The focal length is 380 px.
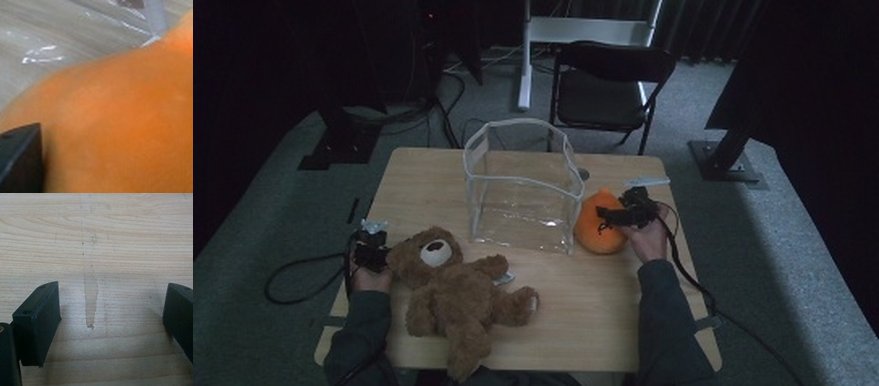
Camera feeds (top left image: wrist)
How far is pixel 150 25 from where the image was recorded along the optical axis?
0.254 metres

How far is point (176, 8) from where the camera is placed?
263mm

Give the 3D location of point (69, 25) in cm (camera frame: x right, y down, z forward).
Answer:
(-1.8, -4.8, 27.1)

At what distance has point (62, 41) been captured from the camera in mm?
262

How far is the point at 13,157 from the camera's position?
0.080m

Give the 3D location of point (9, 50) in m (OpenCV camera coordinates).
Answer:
(-0.058, -0.031, 0.266)

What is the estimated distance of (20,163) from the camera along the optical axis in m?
0.080

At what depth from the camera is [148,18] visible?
10.00 inches

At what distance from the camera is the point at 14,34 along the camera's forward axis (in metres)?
0.275

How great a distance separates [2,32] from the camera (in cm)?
27.8

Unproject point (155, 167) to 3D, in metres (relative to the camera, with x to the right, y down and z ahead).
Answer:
(0.013, 0.016, 0.083)

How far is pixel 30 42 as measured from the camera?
267 mm
